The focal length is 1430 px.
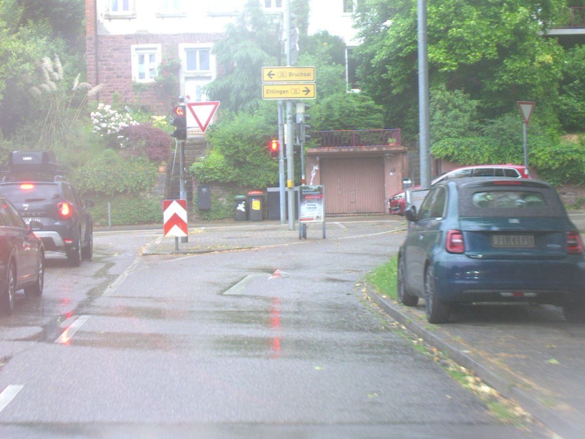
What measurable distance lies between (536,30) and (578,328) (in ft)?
129

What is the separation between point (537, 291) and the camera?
1428 centimetres

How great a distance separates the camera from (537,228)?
14.5 metres

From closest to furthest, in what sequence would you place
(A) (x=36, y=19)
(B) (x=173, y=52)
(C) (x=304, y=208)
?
(C) (x=304, y=208) → (B) (x=173, y=52) → (A) (x=36, y=19)

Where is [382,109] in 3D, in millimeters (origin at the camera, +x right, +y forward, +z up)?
(3366, 53582, 4075)

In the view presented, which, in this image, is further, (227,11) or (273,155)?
(227,11)

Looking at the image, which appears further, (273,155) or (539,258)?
(273,155)

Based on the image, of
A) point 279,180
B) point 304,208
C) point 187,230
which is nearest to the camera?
point 187,230

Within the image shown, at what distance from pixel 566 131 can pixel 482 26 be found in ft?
15.8

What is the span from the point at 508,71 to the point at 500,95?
45.5 inches

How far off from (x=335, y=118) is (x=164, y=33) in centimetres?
976

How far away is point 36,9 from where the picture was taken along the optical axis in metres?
64.1

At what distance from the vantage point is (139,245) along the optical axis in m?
29.5

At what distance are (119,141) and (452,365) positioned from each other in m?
42.3

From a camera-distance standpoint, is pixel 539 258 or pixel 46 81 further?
pixel 46 81

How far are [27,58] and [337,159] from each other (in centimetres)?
1173

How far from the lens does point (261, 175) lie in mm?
51693

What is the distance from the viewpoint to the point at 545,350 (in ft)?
40.6

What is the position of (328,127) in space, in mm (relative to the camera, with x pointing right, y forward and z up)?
(1298, 51756, 3288)

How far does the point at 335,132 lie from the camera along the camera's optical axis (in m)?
53.8

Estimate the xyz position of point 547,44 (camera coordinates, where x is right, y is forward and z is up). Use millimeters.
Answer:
(9447, 53137, 6442)

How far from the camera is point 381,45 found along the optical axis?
182ft

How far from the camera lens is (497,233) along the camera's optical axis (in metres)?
14.5
